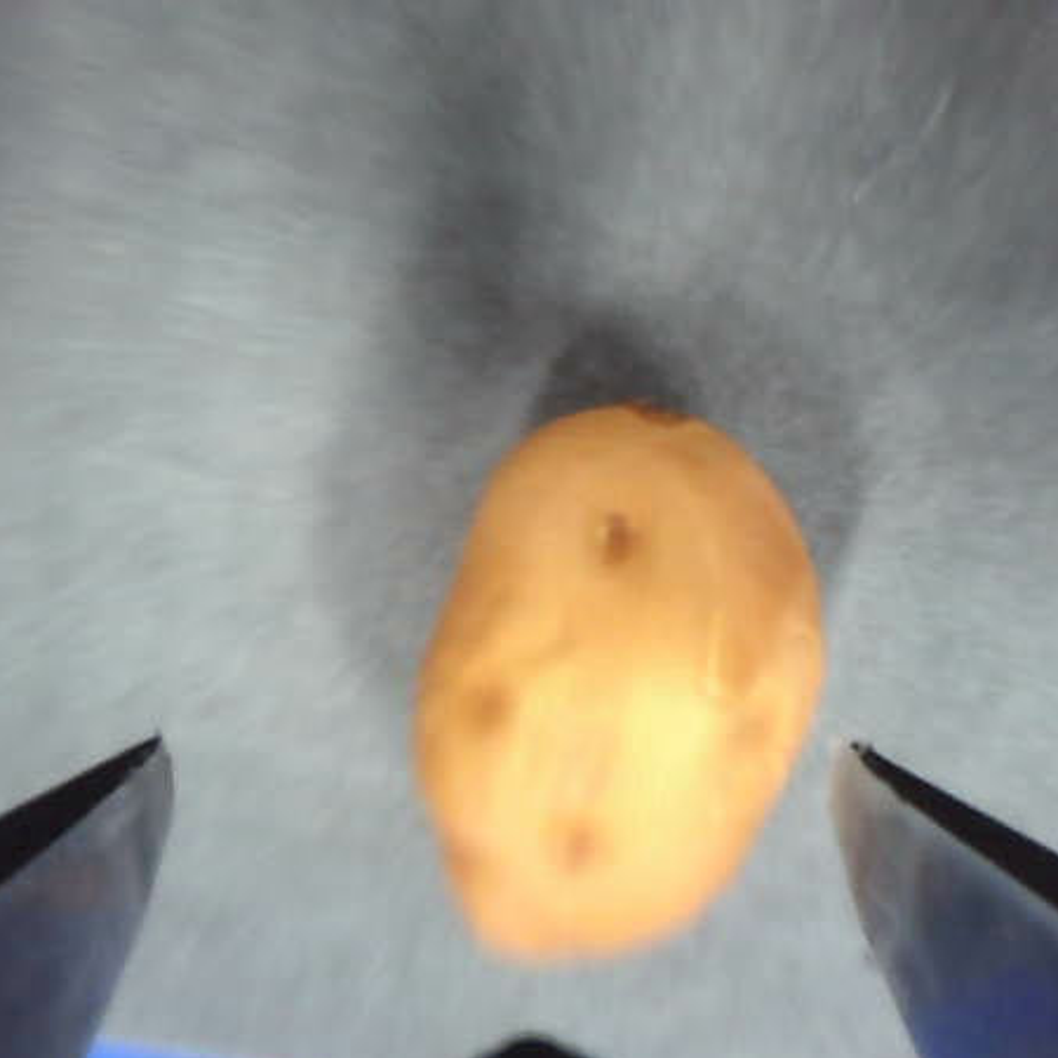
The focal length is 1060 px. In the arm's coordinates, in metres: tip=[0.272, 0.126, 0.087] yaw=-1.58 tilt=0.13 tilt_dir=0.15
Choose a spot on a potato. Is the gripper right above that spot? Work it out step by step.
Potato: at (621, 673)
Where the gripper would land: (522, 685)
Gap right in the picture ≈ 0.015 m
Gap up in the picture ≈ 0.003 m
Picture right, in the arm's axes = (cos(yaw), sin(yaw)) = (cos(-1.58), sin(-1.58)) = (-0.009, -1.000)
Picture up, in the arm's axes = (-sin(yaw), cos(yaw)) = (1.000, -0.009)
Move = gap right · picture right + gap up · picture up = 0.015 · (-0.009, -1.000) + 0.003 · (1.000, -0.009) = (0.003, -0.015) m
New position = tip + move = (0.272, 0.126) + (0.003, -0.015) = (0.275, 0.111) m
Length of the move = √(0.003² + (-0.015)²) = 0.015 m
Lined up (within 0.02 m)? 0.015 < 0.02, so yes
